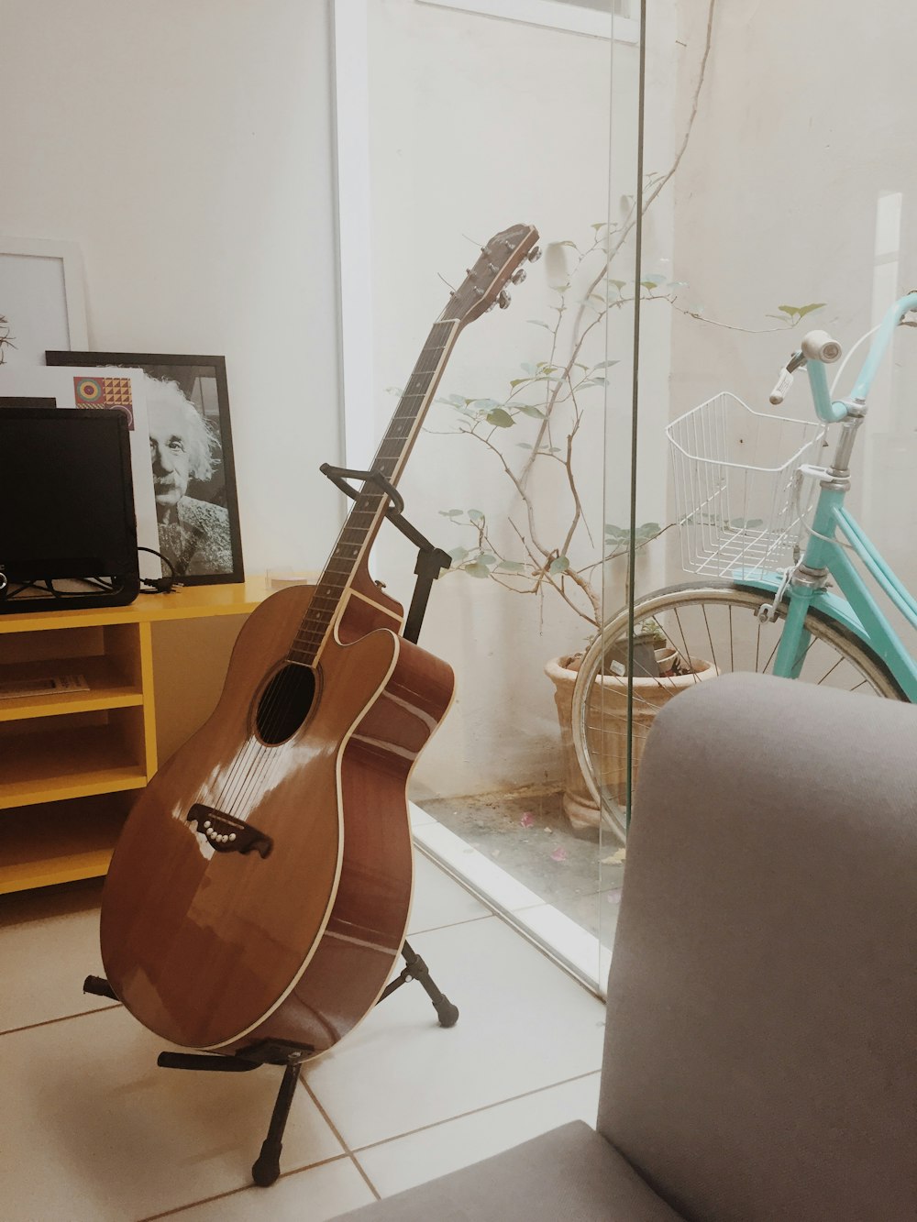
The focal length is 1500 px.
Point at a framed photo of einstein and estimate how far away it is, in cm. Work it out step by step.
Location: (185, 459)
Edge pixels: (153, 355), (222, 579)
Span in pixels = √((222 - 153)² + (579 - 355)²) = 234 px
Actual span ≈ 42.7 cm
Depth = focal length · actual span / span in pixels = 1500 · 42.7 / 234 = 273.7 cm
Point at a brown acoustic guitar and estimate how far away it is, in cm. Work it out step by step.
Location: (292, 787)
Edge pixels: (200, 1044), (517, 225)
Span in pixels = √((517 - 200)² + (1044 - 225)²) = 878 px
Actual span ≈ 108.6 cm
Depth = focal length · actual span / span in pixels = 1500 · 108.6 / 878 = 185.5 cm
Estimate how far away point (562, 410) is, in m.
2.426
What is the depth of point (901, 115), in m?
1.609
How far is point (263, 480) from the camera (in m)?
2.846
